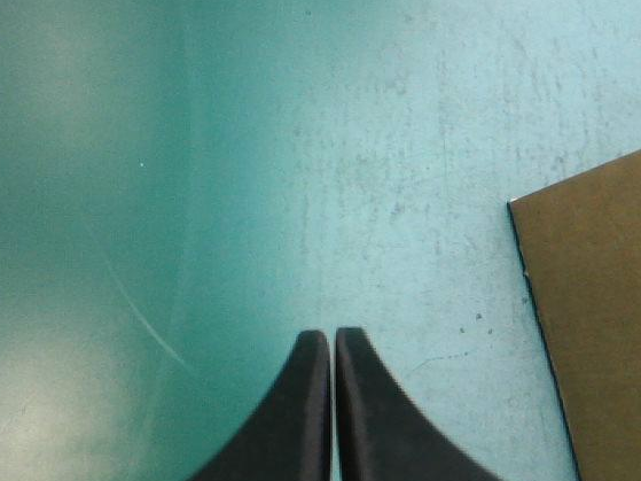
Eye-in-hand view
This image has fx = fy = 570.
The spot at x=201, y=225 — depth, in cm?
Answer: 33.0
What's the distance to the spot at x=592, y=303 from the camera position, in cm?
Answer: 29.4
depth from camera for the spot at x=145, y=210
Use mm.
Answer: 329
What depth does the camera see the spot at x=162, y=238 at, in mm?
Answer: 326
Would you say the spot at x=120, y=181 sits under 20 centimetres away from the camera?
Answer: no
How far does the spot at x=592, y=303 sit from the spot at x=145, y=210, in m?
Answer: 0.248
